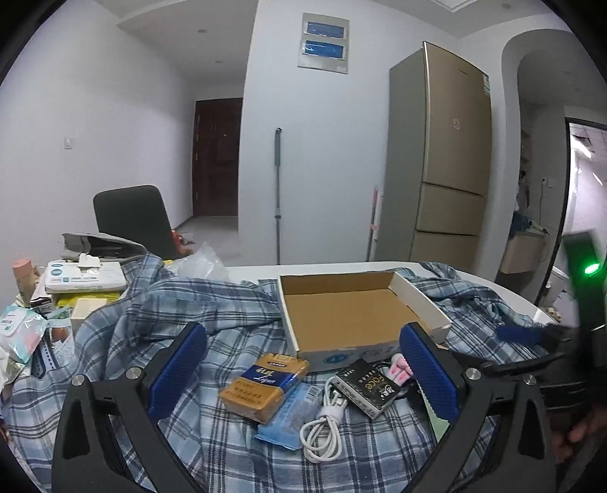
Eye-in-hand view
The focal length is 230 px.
### Which one's nearer, the surface at (432, 416) or the surface at (152, 333)?
surface at (432, 416)

### Pick the nearer of the surface at (254, 409) and the surface at (196, 247).
surface at (254, 409)

### Need depth of the surface at (145, 93) from the camera. Use mm. Leave out the unit.
1648

### Work out how far the surface at (325, 421) is from the camera's viewpoint. Use mm. Leave out the unit.
183

